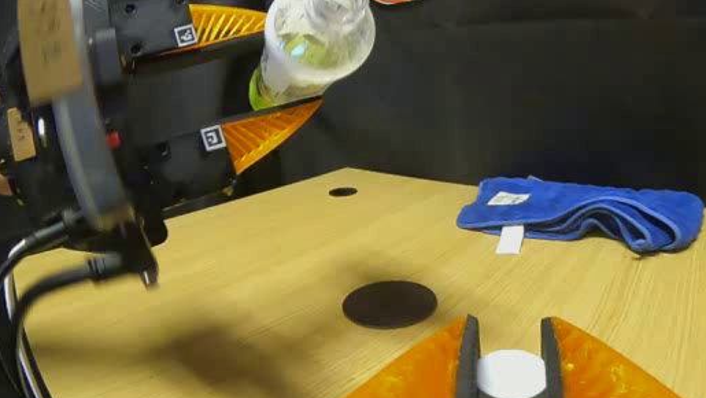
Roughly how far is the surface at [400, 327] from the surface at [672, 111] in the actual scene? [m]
0.443
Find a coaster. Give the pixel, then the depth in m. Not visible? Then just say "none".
[390, 303], 0.429 m
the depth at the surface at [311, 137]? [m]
1.074
